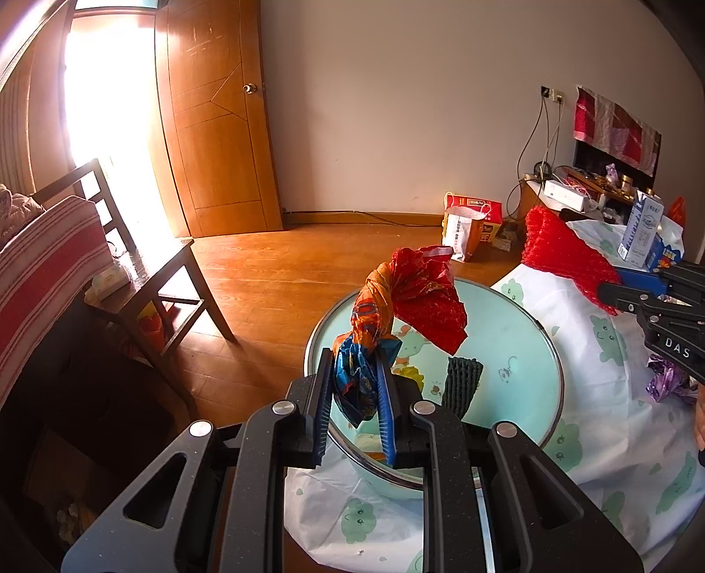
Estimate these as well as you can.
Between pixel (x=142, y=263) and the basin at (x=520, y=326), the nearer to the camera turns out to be the basin at (x=520, y=326).
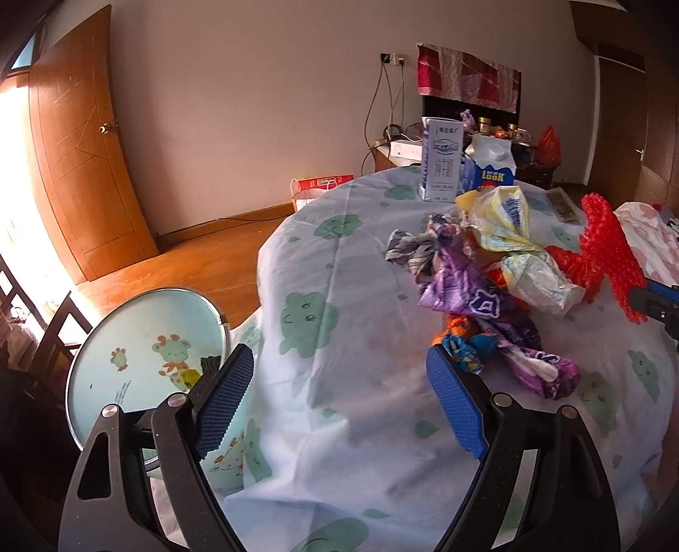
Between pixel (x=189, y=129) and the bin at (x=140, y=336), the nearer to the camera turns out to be the bin at (x=140, y=336).
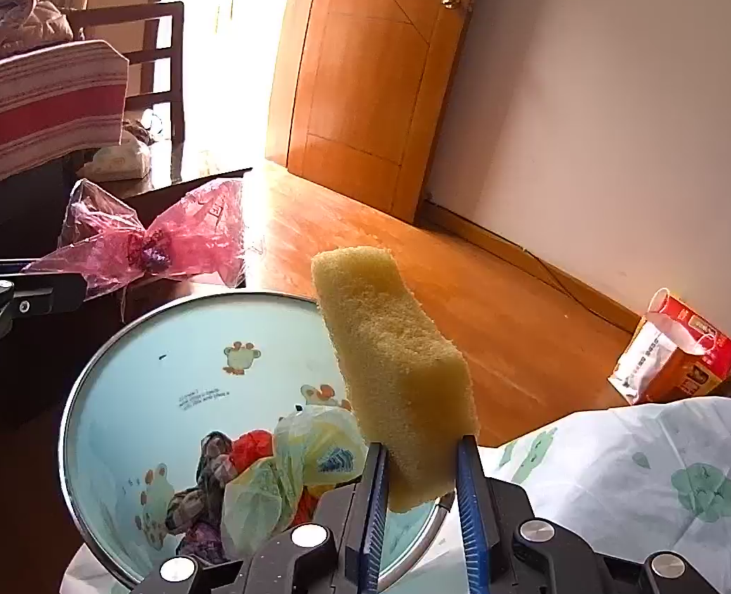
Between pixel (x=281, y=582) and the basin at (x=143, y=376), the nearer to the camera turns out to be pixel (x=281, y=582).
